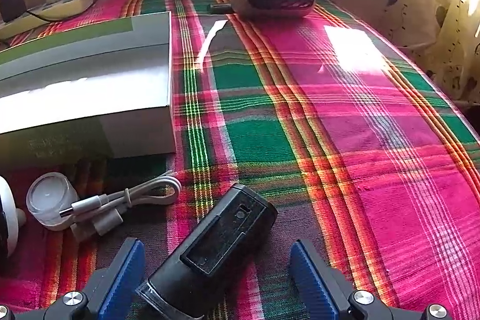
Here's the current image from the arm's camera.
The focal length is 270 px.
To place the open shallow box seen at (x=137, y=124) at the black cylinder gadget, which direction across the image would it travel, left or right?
Right.
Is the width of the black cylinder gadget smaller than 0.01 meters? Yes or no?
No.
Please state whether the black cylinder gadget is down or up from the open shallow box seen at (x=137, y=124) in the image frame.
Down.
